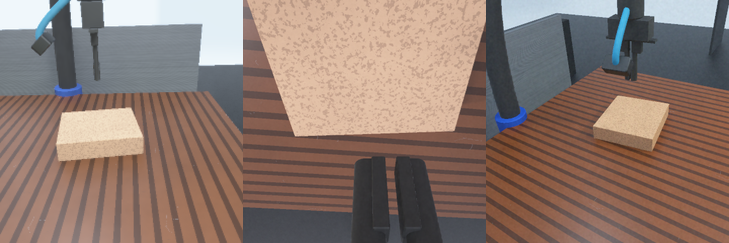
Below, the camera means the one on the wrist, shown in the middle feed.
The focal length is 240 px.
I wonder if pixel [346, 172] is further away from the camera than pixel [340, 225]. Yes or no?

No.

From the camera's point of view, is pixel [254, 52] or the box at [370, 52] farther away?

Of the box at [370, 52] and pixel [254, 52], the camera is farther from pixel [254, 52].

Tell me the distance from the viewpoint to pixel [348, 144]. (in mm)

From the lens, pixel [348, 144] is about 303 mm away.

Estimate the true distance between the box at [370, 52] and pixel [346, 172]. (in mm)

Measured point to point, the box at [370, 52] and pixel [346, 172] are 209 mm apart.

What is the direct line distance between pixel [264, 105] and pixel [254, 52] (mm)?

Measured point to point, pixel [264, 105] and pixel [254, 52] are 63 mm apart.

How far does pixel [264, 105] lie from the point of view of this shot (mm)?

Looking through the camera, pixel [264, 105] is about 262 mm away.

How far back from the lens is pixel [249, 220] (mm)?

Pixel [249, 220] has a depth from the camera of 2477 mm.

